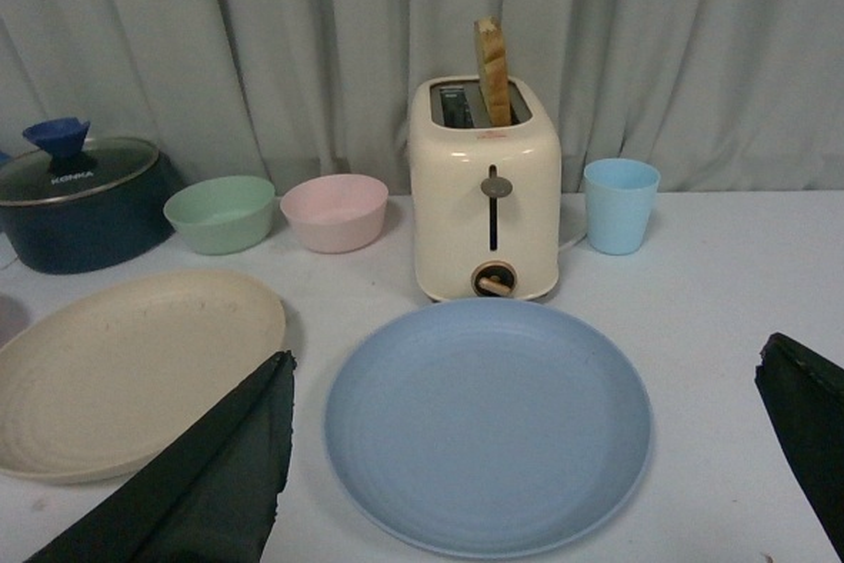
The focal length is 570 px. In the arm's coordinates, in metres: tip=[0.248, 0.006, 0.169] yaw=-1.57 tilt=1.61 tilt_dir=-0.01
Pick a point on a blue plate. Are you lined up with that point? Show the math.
Blue plate: pixel (487, 420)
Going straight down, the gripper lands: below the image
Offset right in the image ≈ 0.007 m
Offset up in the image ≈ 0.220 m
Image right, in the arm's axes = (cos(yaw), sin(yaw)) = (cos(-1.57), sin(-1.57)) = (0.001, -1.000)
Image up, in the arm's axes = (-sin(yaw), cos(yaw)) = (1.000, 0.001)
Move = offset right × image right + offset up × image up = 0.007 × (0.001, -1.000) + 0.220 × (1.000, 0.001) = (0.220, -0.007) m
Goal = tip + move = (0.248, 0.006) + (0.220, -0.007) = (0.468, -0.001) m
Distance to move = √(0.220² + (-0.007)²) = 0.220 m
Lined up (within 0.02 m)? 0.220 ≥ 0.02, so no
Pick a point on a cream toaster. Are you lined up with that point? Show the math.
Cream toaster: pixel (487, 183)
Going straight down, the gripper lands: below the image
Offset right in the image ≈ 0.012 m
Offset up in the image ≈ 0.330 m
Image right, in the arm's axes = (cos(yaw), sin(yaw)) = (cos(-1.57), sin(-1.57)) = (0.001, -1.000)
Image up, in the arm's axes = (-sin(yaw), cos(yaw)) = (1.000, 0.001)
Move = offset right × image right + offset up × image up = 0.012 × (0.001, -1.000) + 0.330 × (1.000, 0.001) = (0.330, -0.012) m
Goal = tip + move = (0.248, 0.006) + (0.330, -0.012) = (0.578, -0.006) m
Distance to move = √(0.330² + (-0.012)²) = 0.330 m
Lined up (within 0.02 m)? 0.330 ≥ 0.02, so no
